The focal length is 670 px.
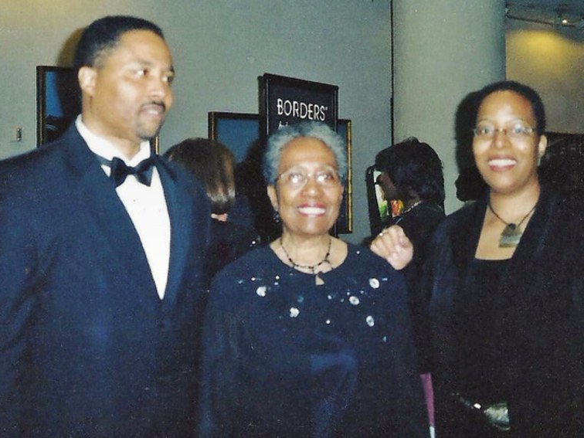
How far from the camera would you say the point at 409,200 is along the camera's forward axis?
127 inches

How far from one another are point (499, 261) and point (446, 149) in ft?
9.54

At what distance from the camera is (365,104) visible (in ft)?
22.4

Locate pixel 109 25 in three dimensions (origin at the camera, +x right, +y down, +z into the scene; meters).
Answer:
(-0.51, -0.54, 1.88)

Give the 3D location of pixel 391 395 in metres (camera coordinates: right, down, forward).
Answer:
(0.27, 0.47, 1.80)

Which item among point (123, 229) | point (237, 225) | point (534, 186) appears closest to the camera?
point (123, 229)

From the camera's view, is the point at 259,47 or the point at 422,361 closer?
the point at 422,361

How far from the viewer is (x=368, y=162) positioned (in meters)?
6.80

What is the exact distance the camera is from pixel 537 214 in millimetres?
1983

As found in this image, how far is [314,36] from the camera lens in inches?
251

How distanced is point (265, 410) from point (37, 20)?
3.94 meters

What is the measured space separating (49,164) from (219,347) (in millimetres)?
652

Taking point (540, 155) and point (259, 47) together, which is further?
point (259, 47)

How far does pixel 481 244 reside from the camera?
2098mm

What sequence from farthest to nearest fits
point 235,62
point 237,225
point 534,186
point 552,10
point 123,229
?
1. point 552,10
2. point 235,62
3. point 237,225
4. point 534,186
5. point 123,229

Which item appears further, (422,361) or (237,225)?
(237,225)

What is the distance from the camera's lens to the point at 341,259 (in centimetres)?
194

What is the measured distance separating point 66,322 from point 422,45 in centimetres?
386

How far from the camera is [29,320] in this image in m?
1.69

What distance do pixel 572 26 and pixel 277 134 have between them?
26.4 ft

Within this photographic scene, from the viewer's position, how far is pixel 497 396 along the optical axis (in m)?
1.93

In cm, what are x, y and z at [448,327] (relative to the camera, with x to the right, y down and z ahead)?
(48, 33, 206)

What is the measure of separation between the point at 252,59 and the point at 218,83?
1.47 feet
